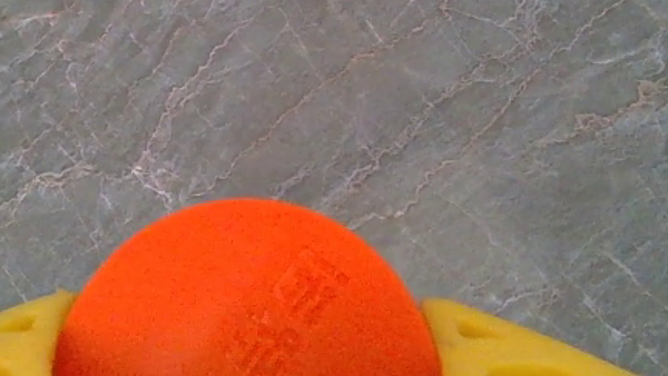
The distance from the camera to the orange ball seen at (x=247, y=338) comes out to 0.072m.
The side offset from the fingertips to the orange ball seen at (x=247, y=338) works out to 0.002m left.
